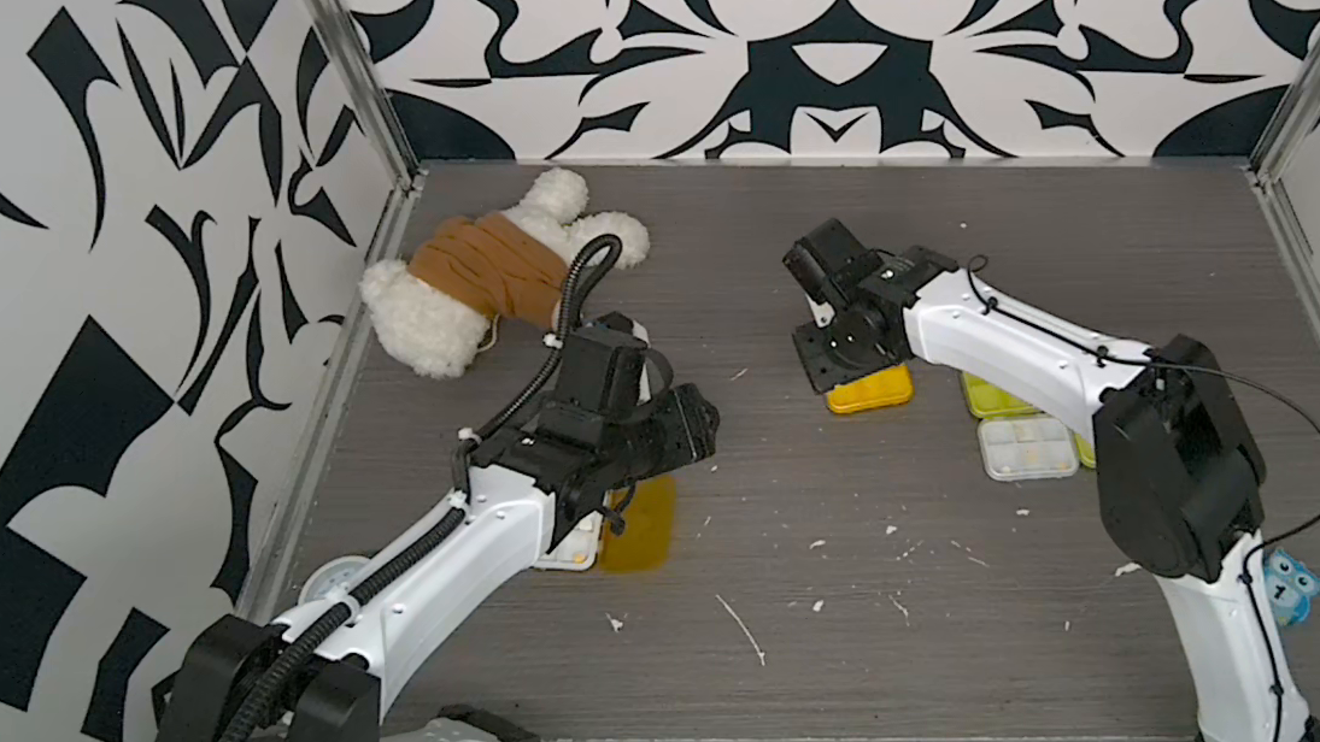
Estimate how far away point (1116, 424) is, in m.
0.539
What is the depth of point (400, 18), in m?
1.091
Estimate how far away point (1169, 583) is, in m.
0.592
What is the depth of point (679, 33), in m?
1.118
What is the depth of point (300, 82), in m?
1.036
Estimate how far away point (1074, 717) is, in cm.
80.9
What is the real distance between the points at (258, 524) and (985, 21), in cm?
98.9
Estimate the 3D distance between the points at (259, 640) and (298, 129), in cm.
76.0
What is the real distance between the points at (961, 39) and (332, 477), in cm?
86.9
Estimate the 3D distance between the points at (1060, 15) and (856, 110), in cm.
28.1
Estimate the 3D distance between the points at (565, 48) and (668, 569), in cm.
63.8
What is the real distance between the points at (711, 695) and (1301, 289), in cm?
87.0
